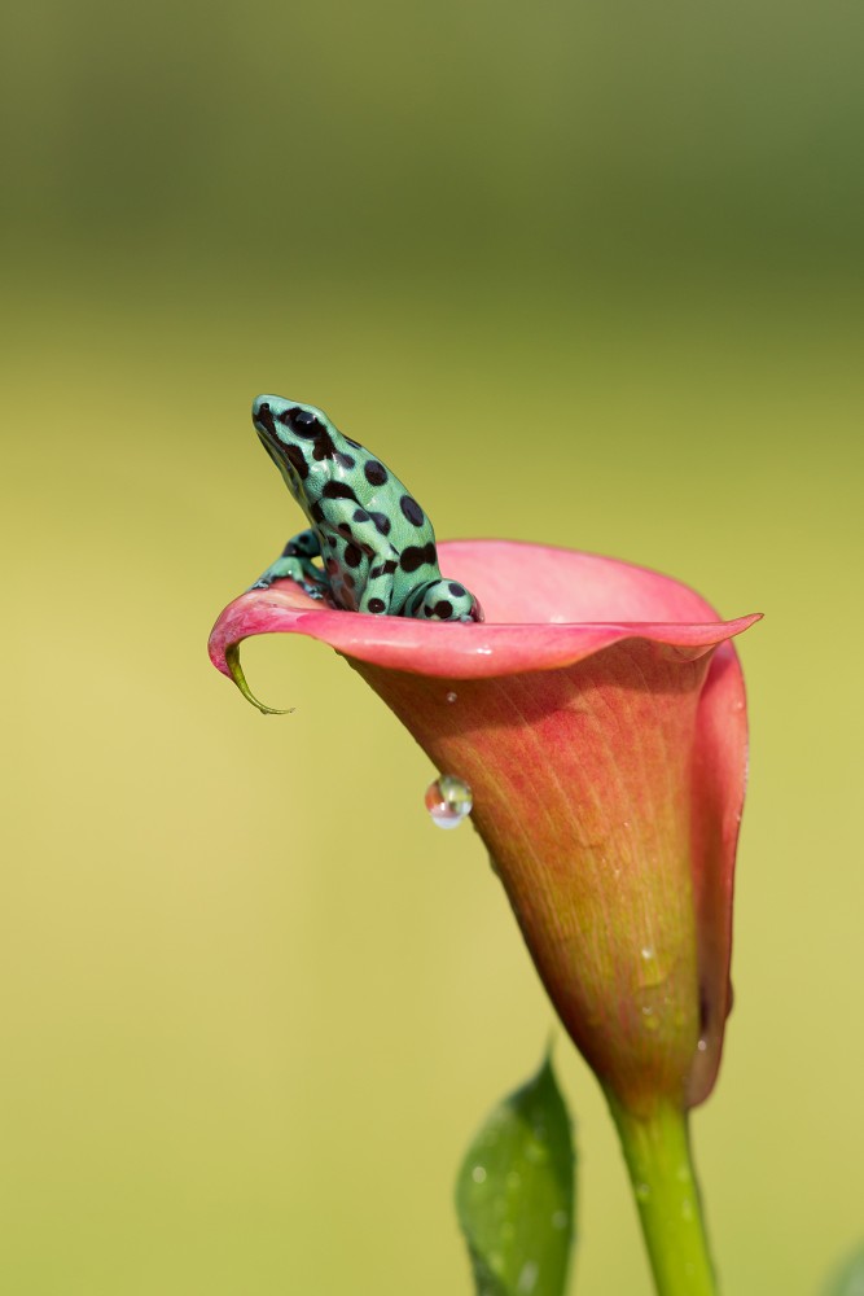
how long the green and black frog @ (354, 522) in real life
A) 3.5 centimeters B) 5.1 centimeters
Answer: A
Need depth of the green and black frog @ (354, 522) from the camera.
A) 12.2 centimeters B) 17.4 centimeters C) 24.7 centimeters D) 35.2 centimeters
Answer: C
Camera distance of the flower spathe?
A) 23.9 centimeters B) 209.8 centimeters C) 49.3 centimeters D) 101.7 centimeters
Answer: A
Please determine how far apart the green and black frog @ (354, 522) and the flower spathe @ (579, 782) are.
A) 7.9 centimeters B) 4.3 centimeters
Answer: B
